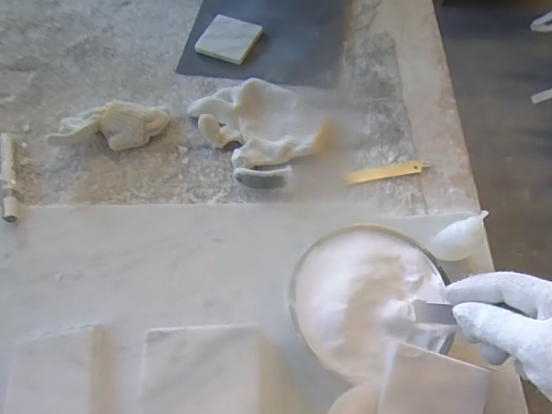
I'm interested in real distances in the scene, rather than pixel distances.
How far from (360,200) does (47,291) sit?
35.8 centimetres

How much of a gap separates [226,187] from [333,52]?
0.26m

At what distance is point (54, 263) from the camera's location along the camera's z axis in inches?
17.71

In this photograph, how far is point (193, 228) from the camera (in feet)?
1.53

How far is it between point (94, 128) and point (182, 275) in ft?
0.75

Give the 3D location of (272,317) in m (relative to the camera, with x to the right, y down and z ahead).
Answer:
(-0.004, 0.113, 0.416)

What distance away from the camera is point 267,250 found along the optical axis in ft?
1.47

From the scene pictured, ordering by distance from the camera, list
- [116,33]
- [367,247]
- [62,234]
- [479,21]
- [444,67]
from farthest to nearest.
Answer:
[479,21], [116,33], [444,67], [62,234], [367,247]

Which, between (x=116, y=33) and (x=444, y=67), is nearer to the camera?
(x=444, y=67)

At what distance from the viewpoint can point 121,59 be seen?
605mm

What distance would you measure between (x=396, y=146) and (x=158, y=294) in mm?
334

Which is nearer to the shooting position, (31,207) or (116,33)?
(31,207)

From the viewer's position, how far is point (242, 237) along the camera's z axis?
18.04 inches

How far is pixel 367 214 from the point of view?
0.47m

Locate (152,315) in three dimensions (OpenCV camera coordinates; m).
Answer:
(-0.126, 0.111, 0.417)

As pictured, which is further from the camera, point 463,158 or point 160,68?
point 160,68

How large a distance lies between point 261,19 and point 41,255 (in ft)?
1.47

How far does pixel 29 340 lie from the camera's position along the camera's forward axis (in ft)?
1.31

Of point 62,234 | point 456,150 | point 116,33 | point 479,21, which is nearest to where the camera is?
point 62,234

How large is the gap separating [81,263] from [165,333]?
0.737 feet

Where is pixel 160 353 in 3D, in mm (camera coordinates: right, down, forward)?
(-75, 96, 267)

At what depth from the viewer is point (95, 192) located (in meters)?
0.50

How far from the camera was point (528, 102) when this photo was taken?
142.9 centimetres
